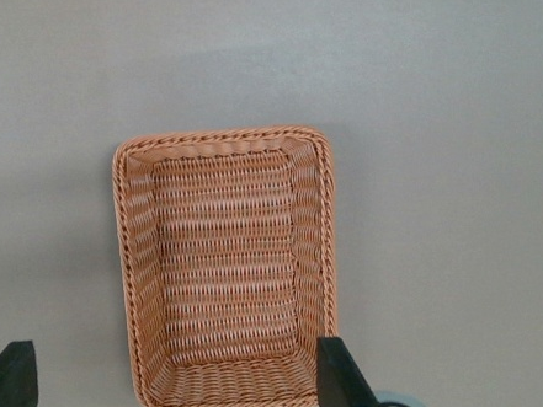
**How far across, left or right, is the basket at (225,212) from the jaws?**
Right: 37 millimeters

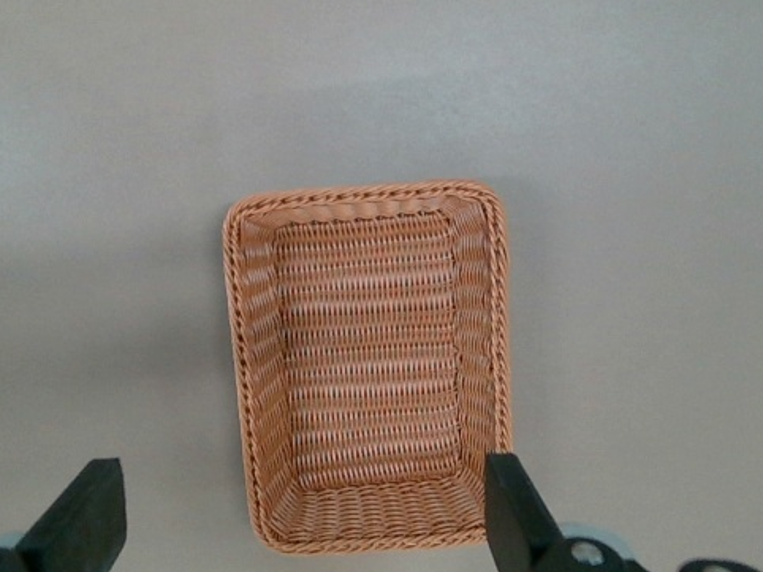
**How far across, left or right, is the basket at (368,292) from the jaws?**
Right: 37 millimeters

